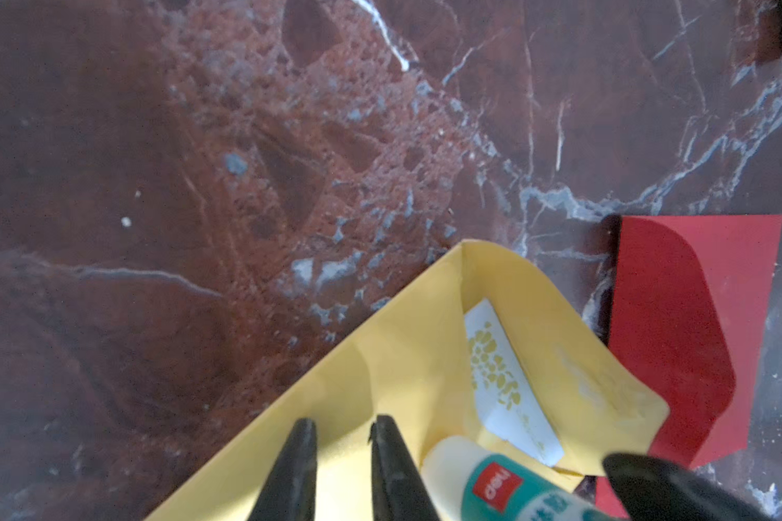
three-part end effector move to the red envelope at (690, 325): 5 inches right; 0 inches up; 1 inch forward.
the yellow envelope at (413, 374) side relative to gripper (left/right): Right.
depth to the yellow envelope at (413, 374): 4 inches.
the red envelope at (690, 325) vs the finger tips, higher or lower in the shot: Higher.
